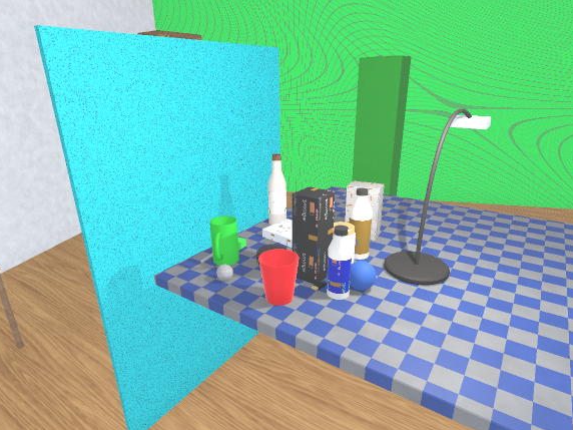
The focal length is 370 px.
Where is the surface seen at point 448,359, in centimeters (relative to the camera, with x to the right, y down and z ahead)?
(27.8, 24.9, 63.3)

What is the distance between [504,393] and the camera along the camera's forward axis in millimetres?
564

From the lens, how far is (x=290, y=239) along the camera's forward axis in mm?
1051

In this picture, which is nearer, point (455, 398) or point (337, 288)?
point (455, 398)

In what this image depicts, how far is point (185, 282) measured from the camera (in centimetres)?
87.8

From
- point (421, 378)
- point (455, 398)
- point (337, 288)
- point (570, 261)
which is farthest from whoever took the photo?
point (570, 261)

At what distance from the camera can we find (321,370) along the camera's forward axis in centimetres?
167.4

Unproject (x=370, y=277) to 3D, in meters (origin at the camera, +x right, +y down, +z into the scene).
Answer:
(0.184, 0.137, 0.807)

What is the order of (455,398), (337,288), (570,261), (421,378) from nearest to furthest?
(455,398), (421,378), (337,288), (570,261)

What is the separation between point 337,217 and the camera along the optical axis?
4.237ft

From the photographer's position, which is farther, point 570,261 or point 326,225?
point 570,261

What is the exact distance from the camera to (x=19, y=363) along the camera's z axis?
1709 millimetres

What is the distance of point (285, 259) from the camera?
2.680 ft

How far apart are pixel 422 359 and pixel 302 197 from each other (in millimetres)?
393

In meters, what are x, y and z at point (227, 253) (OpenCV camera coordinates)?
(-0.152, 0.100, 0.945)

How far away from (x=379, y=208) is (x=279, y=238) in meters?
0.302

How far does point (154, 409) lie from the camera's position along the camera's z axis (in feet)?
4.566

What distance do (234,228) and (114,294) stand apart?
0.519m

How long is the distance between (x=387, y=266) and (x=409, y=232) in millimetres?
287

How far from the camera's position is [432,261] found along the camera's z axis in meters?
0.936

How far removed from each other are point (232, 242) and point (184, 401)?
0.951 meters

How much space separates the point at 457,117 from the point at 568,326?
0.529 metres
